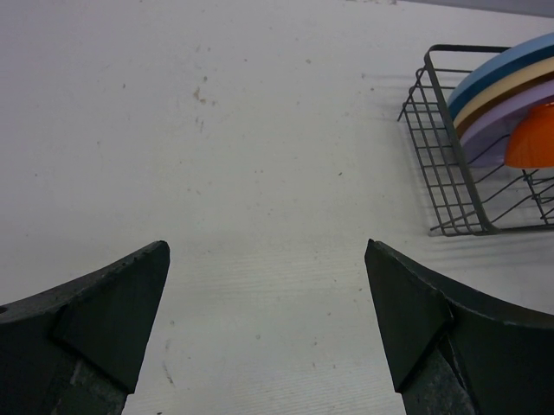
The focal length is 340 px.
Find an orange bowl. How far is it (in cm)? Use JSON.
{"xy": [530, 150], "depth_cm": 38.3}
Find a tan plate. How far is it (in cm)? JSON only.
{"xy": [539, 73], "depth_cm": 34.7}
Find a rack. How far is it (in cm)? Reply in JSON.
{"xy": [499, 199], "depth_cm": 49.7}
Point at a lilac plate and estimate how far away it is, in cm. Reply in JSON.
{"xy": [497, 123], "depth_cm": 38.5}
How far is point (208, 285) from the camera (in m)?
0.375
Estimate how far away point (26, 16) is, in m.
0.448
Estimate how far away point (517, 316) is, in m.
0.068
